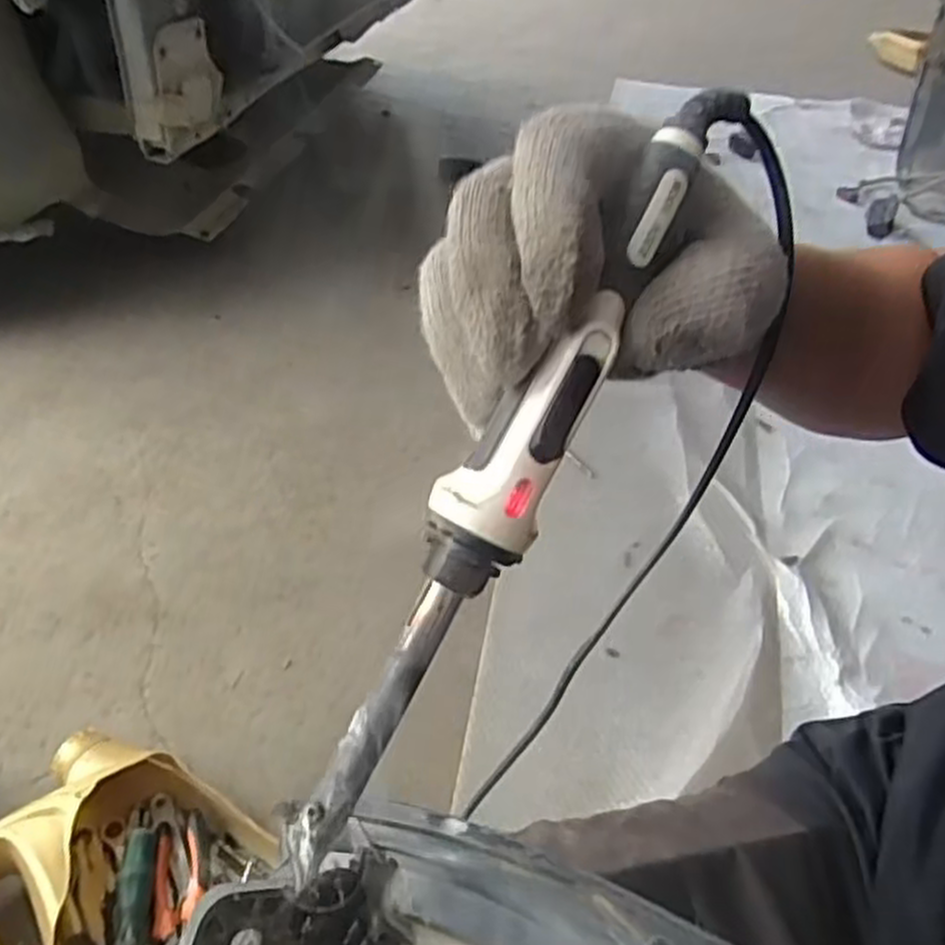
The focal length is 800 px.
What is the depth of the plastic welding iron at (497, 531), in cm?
21.5
